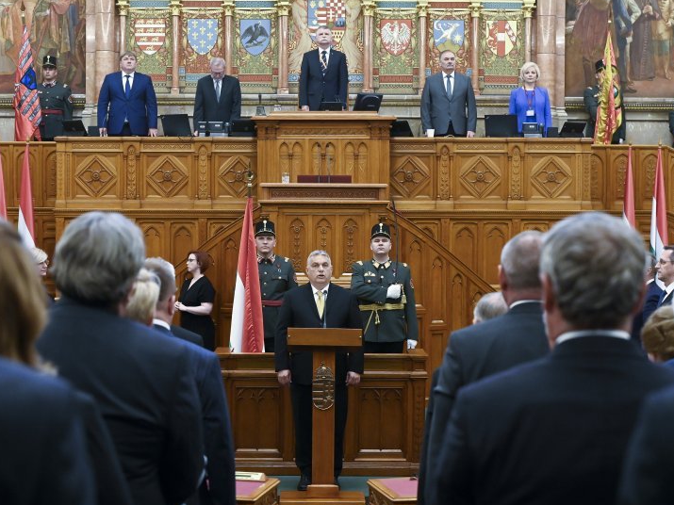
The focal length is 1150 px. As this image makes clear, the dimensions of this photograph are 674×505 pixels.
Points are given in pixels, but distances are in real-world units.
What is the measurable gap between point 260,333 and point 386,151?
2.94 m

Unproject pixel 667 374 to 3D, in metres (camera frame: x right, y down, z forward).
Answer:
(0.69, 0.25, 2.37)

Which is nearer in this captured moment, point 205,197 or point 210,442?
point 210,442

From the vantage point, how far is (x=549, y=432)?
89.1 inches

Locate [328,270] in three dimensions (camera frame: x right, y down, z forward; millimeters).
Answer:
(-59, 128, 8008)

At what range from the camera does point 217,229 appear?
39.8 ft

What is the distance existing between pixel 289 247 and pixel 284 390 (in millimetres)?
2899

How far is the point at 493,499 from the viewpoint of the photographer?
231 cm

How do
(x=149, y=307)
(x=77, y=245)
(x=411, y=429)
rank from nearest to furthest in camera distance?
(x=77, y=245)
(x=149, y=307)
(x=411, y=429)

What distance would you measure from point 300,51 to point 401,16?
151 centimetres

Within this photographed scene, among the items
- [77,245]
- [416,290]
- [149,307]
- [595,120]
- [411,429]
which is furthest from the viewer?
[595,120]

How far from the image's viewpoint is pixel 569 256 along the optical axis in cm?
228

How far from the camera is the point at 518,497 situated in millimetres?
2276

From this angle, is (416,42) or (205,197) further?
(416,42)

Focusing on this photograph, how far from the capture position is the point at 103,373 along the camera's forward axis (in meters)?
2.73

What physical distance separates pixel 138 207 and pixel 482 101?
5.88 m

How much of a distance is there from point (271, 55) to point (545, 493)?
14412mm

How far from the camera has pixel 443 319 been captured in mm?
10923

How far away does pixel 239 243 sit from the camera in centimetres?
1113

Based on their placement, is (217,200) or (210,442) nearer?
(210,442)

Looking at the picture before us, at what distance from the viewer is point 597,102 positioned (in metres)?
15.6

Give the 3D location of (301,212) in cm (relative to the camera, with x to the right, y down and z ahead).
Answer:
(-34, -38, 1089)

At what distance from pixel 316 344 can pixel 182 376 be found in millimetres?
4423
